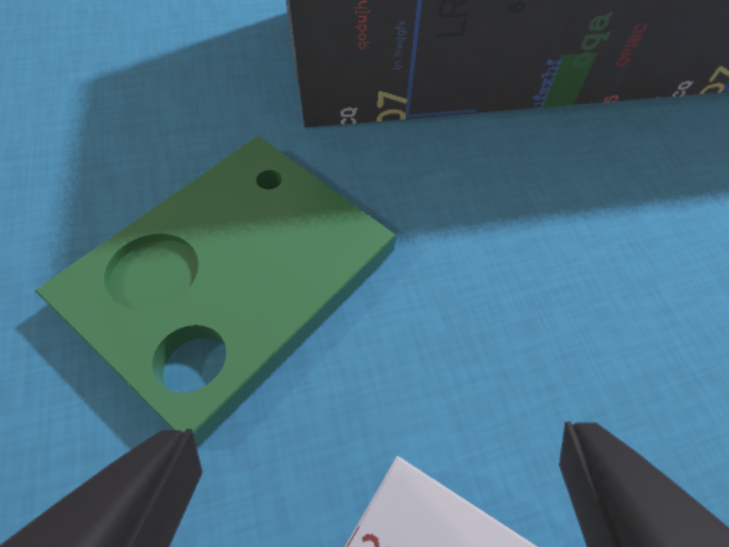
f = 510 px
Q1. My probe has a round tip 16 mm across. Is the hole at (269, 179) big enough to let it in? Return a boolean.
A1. False

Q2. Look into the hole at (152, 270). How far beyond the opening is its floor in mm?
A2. 4 mm.

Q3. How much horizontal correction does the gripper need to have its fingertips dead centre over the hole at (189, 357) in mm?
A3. 66 mm.

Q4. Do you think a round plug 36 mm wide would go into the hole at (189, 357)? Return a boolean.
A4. False

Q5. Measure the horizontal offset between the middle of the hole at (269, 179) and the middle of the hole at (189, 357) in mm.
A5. 72 mm.

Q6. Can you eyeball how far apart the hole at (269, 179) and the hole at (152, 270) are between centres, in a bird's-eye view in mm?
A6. 52 mm.

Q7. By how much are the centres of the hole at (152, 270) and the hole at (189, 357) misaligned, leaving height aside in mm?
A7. 35 mm.

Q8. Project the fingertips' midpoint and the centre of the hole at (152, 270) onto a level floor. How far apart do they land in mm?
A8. 99 mm.

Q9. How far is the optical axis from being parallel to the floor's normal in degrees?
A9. 29°.

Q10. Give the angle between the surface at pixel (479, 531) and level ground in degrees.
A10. 0°.

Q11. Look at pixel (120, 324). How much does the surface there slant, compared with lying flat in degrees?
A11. 0°.

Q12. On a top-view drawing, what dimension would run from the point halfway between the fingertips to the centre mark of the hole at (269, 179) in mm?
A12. 113 mm.

